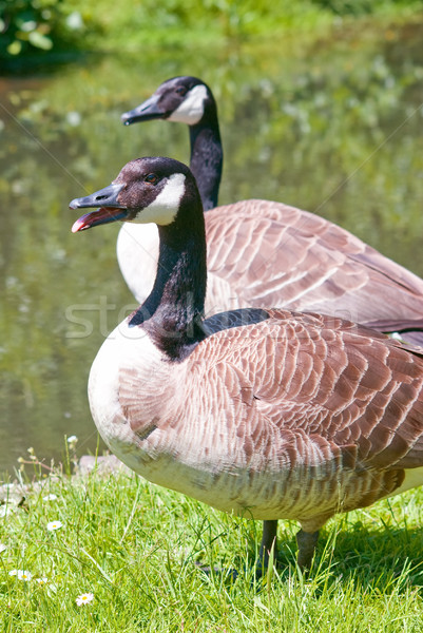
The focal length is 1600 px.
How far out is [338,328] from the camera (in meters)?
6.82

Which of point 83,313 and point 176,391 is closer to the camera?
point 176,391

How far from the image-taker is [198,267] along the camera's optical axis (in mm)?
6742

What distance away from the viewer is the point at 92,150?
20625mm

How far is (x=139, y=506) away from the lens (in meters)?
7.46

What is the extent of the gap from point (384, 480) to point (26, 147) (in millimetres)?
15570

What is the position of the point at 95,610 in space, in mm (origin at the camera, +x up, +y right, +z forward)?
(-1069, -422, 5828)

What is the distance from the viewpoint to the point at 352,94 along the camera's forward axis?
2603 cm

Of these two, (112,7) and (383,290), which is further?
(112,7)

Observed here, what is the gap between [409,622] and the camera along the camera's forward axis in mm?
5820

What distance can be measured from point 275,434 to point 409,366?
79 cm

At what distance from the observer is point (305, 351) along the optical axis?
20.8 feet

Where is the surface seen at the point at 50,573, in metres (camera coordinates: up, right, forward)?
(-1.02, -0.64, 6.34)

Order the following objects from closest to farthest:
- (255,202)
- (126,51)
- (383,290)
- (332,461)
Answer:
(332,461), (383,290), (255,202), (126,51)

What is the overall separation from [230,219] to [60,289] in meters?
3.76

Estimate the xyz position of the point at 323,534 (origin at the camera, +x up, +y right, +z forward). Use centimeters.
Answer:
(-102, 53, 752)

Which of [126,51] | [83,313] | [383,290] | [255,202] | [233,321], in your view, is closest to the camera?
[233,321]

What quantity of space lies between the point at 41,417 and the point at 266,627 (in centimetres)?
458

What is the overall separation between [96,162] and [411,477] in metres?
13.4

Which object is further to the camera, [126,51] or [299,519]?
[126,51]

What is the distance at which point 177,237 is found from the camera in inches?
261

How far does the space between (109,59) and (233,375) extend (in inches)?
993

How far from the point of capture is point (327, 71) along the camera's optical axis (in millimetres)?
29312
